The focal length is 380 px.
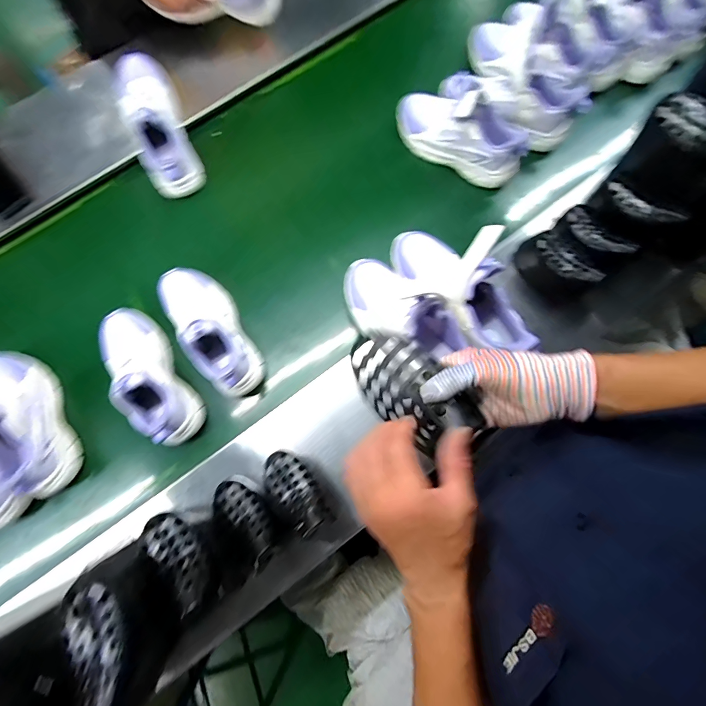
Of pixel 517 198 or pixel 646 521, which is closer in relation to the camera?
pixel 646 521

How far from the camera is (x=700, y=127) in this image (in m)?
0.52

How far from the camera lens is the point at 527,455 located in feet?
1.21

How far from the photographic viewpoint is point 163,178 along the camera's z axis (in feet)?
2.29

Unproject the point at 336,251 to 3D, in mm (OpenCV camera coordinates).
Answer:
(-31, -195, 722)

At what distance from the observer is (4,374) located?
607mm

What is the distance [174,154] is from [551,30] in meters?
0.73

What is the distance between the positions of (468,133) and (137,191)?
2.084ft

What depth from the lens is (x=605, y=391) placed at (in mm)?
344

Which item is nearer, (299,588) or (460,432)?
(460,432)

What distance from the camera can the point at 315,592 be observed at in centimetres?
103.2

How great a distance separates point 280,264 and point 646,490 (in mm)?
644

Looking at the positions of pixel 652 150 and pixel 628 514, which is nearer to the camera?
pixel 628 514

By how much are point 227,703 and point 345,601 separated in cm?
52.9

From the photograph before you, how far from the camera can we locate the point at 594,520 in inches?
10.05

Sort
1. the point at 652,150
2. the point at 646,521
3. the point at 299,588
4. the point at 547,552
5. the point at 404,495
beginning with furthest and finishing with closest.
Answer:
the point at 299,588 > the point at 652,150 > the point at 404,495 > the point at 547,552 > the point at 646,521

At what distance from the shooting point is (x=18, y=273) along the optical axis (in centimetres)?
77.2

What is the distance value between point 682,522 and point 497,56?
876 mm

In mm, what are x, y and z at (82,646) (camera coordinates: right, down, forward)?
(-285, 309, 397)

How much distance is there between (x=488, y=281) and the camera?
56.3 centimetres

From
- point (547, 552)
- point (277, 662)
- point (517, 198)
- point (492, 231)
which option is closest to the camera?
point (547, 552)

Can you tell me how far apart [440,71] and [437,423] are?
0.78 meters

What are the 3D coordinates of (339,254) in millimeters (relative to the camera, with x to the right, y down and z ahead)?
(-27, -189, 721)
